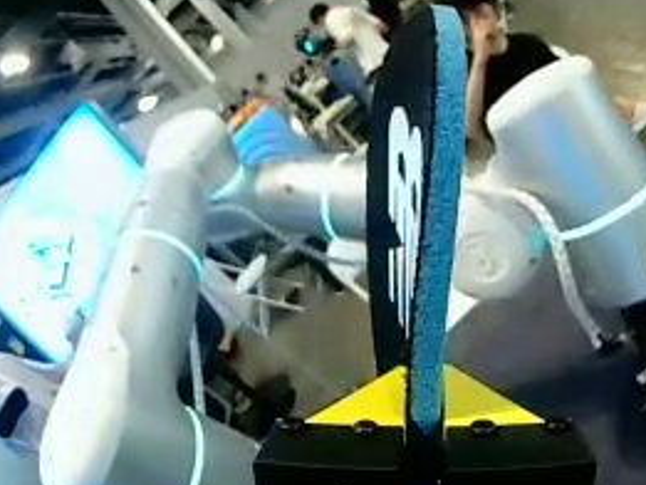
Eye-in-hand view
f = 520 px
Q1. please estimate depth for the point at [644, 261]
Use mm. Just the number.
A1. 326

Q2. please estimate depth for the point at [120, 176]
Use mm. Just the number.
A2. 1914

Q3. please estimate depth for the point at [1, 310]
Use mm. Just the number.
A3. 2140

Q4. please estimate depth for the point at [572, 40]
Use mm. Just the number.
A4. 3707

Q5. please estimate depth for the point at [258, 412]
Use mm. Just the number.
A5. 3318

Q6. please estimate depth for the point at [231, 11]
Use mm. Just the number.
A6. 7242

